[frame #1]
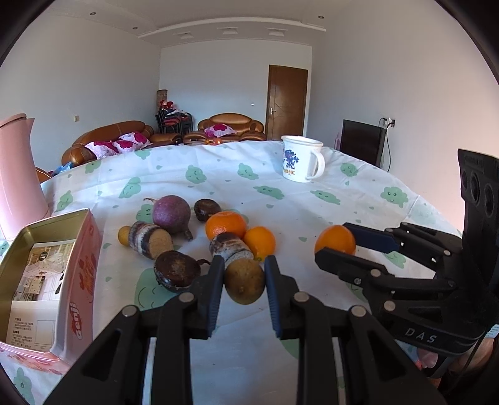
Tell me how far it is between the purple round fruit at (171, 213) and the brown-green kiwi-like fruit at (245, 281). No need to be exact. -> approx 14 centimeters
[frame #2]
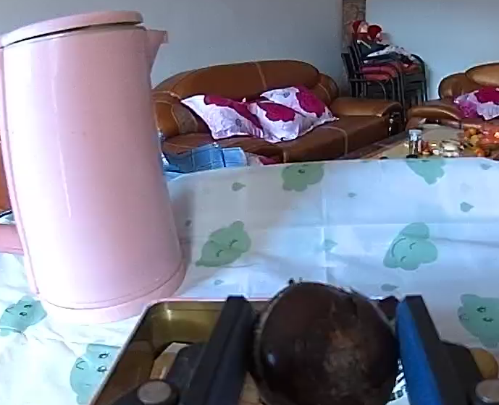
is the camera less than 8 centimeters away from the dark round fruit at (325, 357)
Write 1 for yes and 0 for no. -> 0
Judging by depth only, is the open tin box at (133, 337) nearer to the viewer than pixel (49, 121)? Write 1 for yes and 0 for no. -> 1
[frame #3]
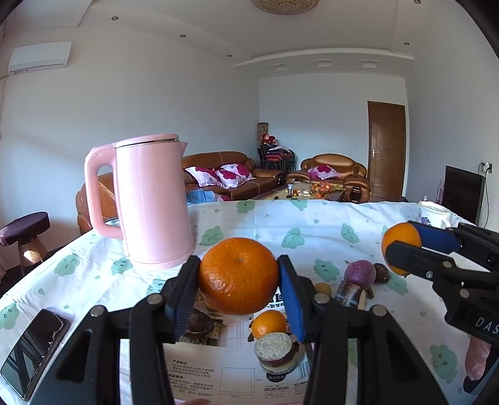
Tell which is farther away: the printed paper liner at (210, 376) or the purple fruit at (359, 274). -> The farther one is the purple fruit.
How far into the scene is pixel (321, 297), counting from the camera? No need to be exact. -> About 8 centimeters.
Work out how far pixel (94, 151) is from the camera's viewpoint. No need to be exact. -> Around 25 centimeters.
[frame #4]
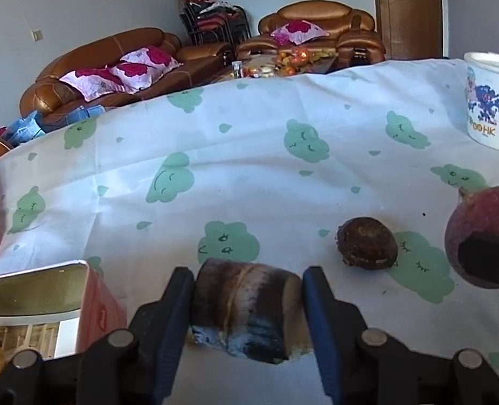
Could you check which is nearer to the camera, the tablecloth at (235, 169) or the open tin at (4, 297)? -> The open tin is the nearer one.
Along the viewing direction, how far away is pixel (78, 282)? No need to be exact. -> I'd estimate 18 centimeters.
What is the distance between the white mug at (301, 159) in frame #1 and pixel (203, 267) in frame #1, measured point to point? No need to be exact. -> I'd say 32 centimeters.
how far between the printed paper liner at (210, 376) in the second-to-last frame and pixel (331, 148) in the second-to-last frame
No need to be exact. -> ~450 centimeters
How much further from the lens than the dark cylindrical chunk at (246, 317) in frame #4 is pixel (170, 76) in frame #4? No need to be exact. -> That's about 247 centimeters.
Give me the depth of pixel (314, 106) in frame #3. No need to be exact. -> Depth: 397 centimeters.
